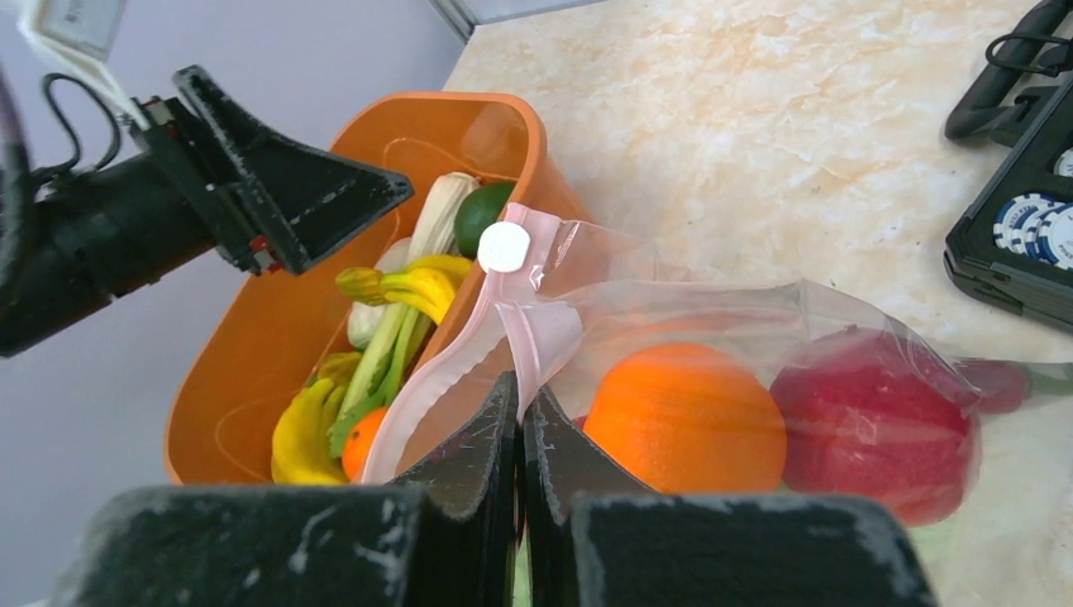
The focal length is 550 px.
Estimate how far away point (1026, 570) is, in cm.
28.1
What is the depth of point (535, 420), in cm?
10.7
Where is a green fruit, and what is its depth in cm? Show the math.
Position in the image: (482, 205)
Endpoints: (458, 246), (494, 184)
Apparent span = √((494 - 458)² + (246 - 184)²) = 72 px
Physical span ≈ 6.9 cm
Depth = focal length × physical span / apparent span = 550 × 6.9 / 72 = 52.7 cm
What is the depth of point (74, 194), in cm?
25.1
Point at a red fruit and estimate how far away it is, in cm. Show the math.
Position in the image: (1000, 378)
Endpoints: (992, 361), (992, 414)
Apparent span = 414 - 361 = 53 px
Physical span ≈ 3.1 cm
Depth = focal length × physical span / apparent span = 550 × 3.1 / 53 = 32.2 cm
